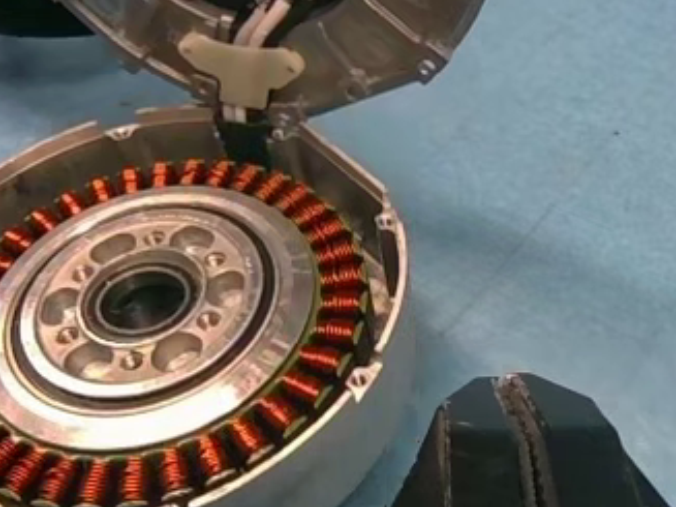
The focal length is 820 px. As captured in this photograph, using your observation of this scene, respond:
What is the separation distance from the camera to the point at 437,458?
7.5 centimetres

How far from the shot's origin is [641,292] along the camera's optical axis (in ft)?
0.58

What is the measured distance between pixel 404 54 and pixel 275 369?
0.06m

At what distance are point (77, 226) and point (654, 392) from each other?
0.402 ft

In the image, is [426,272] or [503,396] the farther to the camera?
[426,272]

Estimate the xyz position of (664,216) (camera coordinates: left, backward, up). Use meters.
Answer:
(-0.078, -0.192, 0.009)

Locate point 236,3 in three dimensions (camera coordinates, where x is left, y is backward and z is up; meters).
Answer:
(0.019, -0.167, 0.049)

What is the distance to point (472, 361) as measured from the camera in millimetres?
173

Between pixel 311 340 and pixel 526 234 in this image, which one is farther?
pixel 526 234

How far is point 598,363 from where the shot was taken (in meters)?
0.17

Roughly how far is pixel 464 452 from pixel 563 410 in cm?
1.4

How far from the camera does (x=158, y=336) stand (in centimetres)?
15.1

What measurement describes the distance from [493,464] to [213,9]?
12.3cm

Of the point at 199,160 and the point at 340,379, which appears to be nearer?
the point at 340,379

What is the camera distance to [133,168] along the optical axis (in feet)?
0.61

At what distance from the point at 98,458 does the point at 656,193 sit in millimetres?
140

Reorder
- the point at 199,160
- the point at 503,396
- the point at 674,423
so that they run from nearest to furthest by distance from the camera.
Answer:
1. the point at 503,396
2. the point at 674,423
3. the point at 199,160

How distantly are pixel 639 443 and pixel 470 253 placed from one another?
61 millimetres

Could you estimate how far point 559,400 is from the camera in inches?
3.40

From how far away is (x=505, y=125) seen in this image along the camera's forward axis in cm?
22.1

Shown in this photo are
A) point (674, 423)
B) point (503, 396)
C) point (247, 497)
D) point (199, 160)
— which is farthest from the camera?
point (199, 160)

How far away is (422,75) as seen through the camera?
0.16 metres

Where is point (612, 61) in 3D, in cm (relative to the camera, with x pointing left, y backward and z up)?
(-7.9, -23.3, 5.5)
